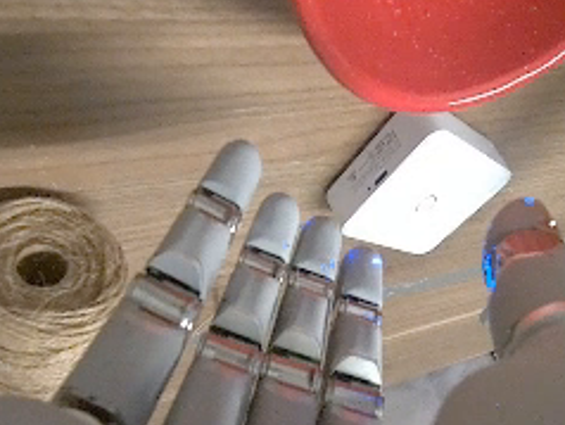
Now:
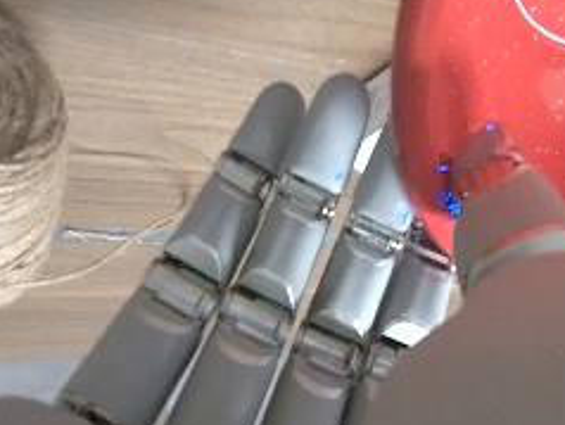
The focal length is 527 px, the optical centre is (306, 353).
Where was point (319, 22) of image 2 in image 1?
[298, 137]
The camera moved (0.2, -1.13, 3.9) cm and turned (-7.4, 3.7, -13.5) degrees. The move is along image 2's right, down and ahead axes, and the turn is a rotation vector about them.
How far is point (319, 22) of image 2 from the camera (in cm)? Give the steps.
Same point in image 1: (298, 137)
Lens distortion: small, but non-square pixels can throw off triangulation
Depth ≈ 20.7 cm
